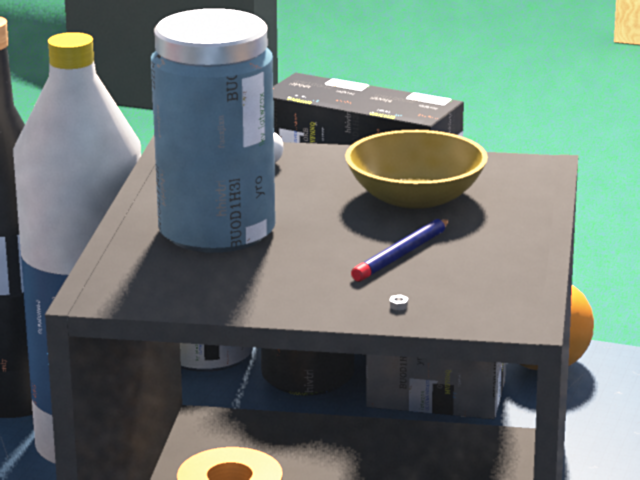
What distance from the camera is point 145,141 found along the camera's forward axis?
3.755 metres

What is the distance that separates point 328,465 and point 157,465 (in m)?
0.122

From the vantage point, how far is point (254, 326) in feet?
3.853

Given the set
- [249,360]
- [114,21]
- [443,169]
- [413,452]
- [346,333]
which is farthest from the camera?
[114,21]

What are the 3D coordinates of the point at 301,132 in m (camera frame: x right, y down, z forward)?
(-0.014, -0.083, 1.583)

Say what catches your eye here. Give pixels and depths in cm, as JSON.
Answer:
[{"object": "bowl", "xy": [416, 165], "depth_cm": 137.1}, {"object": "pen", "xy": [398, 250], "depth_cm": 125.1}]

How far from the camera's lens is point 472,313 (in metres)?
1.188

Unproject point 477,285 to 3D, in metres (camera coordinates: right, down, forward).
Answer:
(0.094, 0.027, 1.222)

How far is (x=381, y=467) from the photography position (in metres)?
1.451

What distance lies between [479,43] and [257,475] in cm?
292.1

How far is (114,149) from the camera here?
1394 millimetres

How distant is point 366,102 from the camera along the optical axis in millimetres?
1573

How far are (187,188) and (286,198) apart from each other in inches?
4.49

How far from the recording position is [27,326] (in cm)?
146.2

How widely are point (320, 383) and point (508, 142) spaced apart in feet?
7.272

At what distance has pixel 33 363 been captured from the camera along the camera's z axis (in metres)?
1.466

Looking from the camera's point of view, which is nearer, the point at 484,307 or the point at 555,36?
the point at 484,307

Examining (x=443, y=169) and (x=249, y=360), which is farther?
(x=249, y=360)
